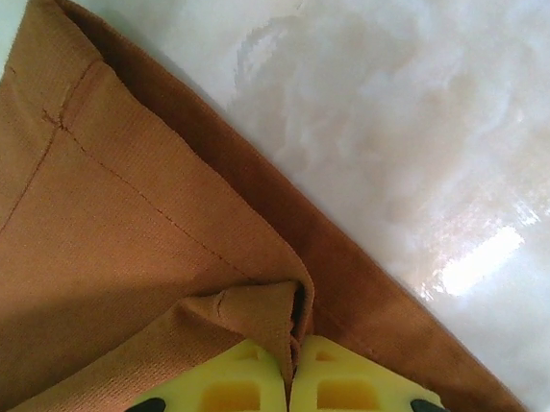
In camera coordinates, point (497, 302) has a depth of 9 cm.
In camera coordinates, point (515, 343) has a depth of 10 cm.
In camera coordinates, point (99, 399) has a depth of 10 cm.
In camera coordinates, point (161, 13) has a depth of 8 cm.
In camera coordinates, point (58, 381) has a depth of 12 cm.
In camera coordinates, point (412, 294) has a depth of 10 cm.
